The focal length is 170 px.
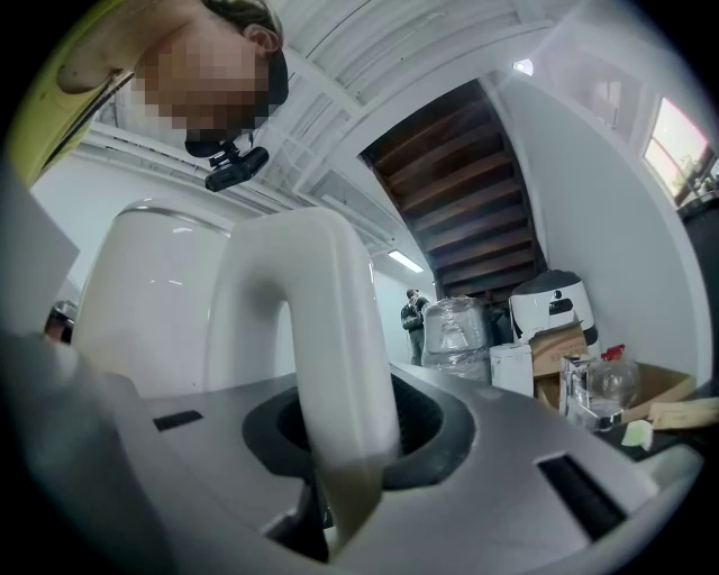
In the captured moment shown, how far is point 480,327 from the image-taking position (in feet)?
3.793

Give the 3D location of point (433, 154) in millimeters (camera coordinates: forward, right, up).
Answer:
(1320, 691, 1241)

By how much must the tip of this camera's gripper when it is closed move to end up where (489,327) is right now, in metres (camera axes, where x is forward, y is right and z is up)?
(1.150, 1.131, -0.329)

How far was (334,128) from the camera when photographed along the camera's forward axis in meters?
1.330

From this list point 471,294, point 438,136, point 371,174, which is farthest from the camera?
point 471,294

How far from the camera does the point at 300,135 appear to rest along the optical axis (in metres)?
1.364

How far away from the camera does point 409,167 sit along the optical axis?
1.498 m

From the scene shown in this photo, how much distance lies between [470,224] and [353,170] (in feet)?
4.606

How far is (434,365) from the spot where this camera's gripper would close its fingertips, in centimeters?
144.9

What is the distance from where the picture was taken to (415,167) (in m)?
1.451

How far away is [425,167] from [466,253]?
1.107 metres

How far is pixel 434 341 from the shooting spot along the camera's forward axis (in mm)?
1324

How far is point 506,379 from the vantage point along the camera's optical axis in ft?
2.119

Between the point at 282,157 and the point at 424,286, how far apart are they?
4.835 meters

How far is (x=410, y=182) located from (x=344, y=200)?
34.97 inches

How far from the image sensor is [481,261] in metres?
1.879

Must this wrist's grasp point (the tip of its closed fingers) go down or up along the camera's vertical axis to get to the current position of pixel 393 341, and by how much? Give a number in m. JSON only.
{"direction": "down", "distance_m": 1.179}

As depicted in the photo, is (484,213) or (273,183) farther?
(273,183)

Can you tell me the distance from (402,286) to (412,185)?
2.998 metres

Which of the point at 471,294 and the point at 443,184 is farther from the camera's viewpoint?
the point at 471,294

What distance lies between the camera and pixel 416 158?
1444mm

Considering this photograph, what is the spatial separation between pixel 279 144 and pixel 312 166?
544 millimetres

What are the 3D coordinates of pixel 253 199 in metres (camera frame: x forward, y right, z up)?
(1.726, -1.298, 1.022)

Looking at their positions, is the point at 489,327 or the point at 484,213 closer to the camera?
the point at 489,327

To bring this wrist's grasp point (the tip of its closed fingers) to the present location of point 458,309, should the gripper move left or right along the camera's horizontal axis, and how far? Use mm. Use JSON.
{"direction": "right", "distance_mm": 818}

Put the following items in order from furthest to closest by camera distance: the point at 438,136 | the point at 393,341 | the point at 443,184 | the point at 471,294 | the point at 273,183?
the point at 393,341 > the point at 471,294 > the point at 273,183 > the point at 443,184 > the point at 438,136

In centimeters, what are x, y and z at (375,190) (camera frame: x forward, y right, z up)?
(184.5, 17.5, 110.1)
